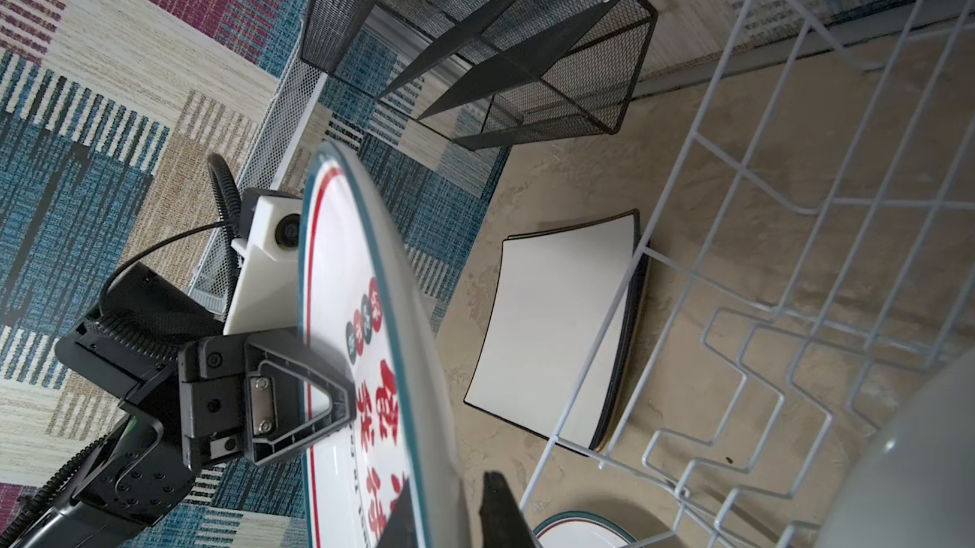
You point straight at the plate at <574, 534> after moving 10.8 cm to the right and 26.7 cm down.
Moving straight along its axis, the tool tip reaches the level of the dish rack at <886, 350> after 13.5 cm.
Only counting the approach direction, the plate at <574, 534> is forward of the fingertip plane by 15.6 cm.
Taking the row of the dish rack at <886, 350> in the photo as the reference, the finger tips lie below it.
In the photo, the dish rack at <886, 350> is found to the right of the gripper.
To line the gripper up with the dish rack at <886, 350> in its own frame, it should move 26.6 cm to the right and 6.4 cm down.
